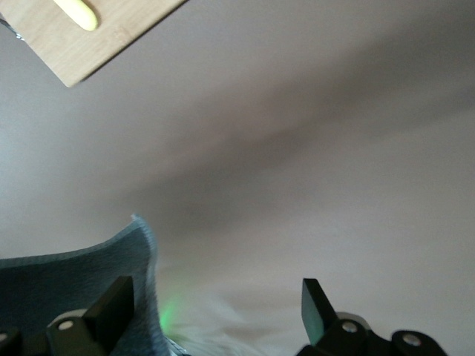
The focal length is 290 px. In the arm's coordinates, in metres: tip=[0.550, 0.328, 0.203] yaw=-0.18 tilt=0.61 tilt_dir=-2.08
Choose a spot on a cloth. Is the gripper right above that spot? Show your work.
Cloth: at (41, 287)
Where the gripper would land: (268, 119)
Offset right in the picture ≈ -0.103 m
Offset up in the picture ≈ -0.004 m
Picture right, in the arm's axes = (cos(yaw), sin(yaw)) = (cos(-0.18), sin(-0.18)) = (0.984, -0.179)
Picture up, in the arm's axes = (-sin(yaw), cos(yaw)) = (0.179, 0.984)
Move = offset right * picture right + offset up * picture up = -0.103 * (0.984, -0.179) + (-0.004) * (0.179, 0.984) = (-0.102, 0.015) m
Target = tip + move = (0.550, 0.328) + (-0.102, 0.015) = (0.448, 0.343) m
Distance to move = sqrt((-0.102)^2 + 0.015^2) = 0.103 m
Lined up (within 0.02 m)? 0.103 >= 0.02, so no
